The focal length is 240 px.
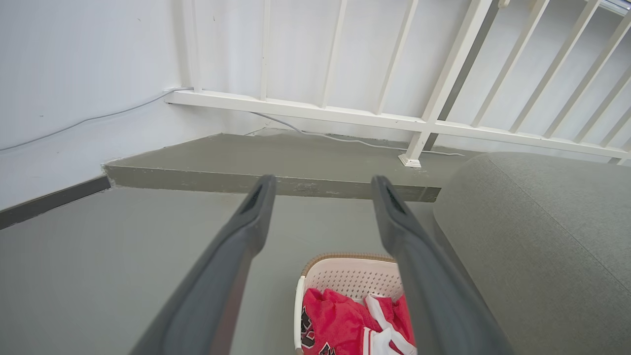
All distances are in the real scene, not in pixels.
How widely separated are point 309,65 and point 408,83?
0.420 metres

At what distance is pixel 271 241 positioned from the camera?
644 millimetres

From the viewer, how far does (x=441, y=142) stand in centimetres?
113.1

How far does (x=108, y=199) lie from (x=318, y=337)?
672 mm

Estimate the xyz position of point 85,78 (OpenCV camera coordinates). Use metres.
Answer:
(-0.526, -0.209, 0.526)

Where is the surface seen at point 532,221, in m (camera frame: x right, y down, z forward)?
(0.396, 0.095, 0.423)

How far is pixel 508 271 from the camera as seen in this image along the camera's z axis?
0.440 meters

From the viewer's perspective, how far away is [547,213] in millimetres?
414

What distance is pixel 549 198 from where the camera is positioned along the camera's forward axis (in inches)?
16.96

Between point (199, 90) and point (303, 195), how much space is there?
45.4 centimetres

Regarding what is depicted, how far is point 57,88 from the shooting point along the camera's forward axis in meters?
0.497

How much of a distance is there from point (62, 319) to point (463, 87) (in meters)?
1.379

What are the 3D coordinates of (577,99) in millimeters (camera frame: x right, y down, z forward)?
(979, -262, 840)

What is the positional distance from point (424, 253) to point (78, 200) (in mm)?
888

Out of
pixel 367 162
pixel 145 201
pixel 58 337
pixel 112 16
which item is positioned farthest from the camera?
pixel 367 162

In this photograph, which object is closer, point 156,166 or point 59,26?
point 59,26

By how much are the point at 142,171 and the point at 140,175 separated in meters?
0.018

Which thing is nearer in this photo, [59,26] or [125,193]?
[59,26]

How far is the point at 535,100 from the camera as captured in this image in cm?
84.7

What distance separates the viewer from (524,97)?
3.119 feet

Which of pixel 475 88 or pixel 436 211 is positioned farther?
pixel 475 88

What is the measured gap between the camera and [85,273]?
0.491 meters

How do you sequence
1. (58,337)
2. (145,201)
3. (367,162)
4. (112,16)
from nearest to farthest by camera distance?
1. (58,337)
2. (112,16)
3. (145,201)
4. (367,162)
